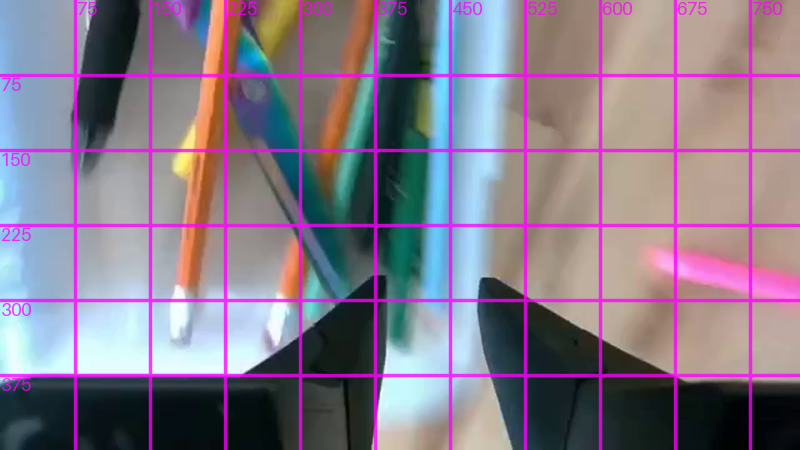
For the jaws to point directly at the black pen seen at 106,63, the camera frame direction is up.
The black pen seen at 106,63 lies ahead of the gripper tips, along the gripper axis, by 3.2 cm.
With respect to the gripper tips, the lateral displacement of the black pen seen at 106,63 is 9.8 cm left.
